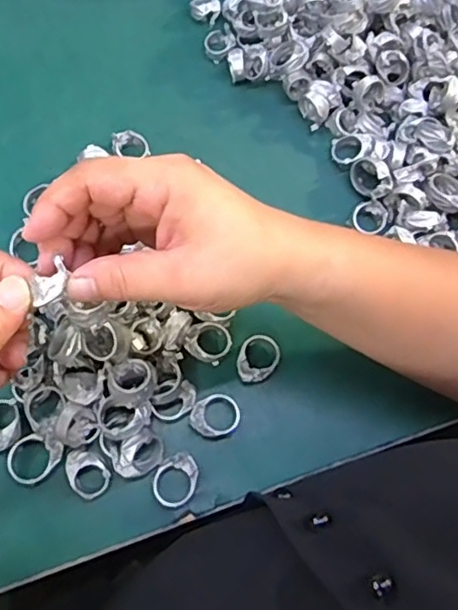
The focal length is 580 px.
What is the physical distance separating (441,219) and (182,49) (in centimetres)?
24.4

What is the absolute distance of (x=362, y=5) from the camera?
1.355 feet

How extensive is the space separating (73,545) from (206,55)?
36.1 cm

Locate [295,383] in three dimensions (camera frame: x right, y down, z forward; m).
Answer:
(0.041, 0.047, 0.387)

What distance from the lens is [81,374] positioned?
1.160ft

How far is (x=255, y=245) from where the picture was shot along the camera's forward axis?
0.254 metres

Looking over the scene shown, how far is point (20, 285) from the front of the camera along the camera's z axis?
25.2 centimetres

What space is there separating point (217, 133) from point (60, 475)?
0.262m

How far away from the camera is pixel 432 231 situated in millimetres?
403

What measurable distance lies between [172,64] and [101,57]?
60 mm

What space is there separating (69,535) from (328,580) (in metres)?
0.175

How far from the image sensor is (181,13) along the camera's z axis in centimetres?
46.7

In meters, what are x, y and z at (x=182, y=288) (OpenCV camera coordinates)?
(-0.021, -0.009, 0.247)

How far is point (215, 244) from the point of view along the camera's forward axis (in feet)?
0.804

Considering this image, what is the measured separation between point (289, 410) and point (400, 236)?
0.459 ft

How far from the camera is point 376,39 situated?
42.1 cm

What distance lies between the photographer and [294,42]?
42.8 cm

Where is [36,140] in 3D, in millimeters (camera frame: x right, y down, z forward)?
(-147, -126, 419)
